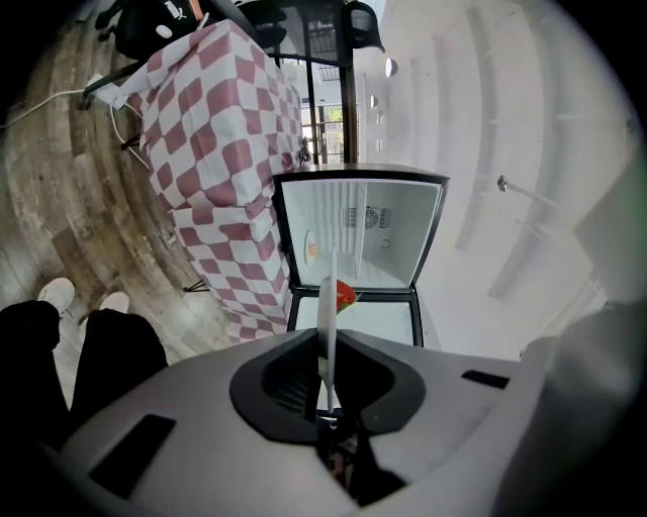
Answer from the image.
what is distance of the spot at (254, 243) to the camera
Roughly 36.6 cm from the viewpoint.

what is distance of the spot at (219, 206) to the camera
Roughly 31.1 cm from the viewpoint.

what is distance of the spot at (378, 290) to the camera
Roughly 52.3 cm from the viewpoint.

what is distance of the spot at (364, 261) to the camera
Roughly 65.3 cm from the viewpoint.

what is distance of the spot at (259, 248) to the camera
Roughly 37.5 cm from the viewpoint.

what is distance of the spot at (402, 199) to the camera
Roughly 51.0 cm from the viewpoint.

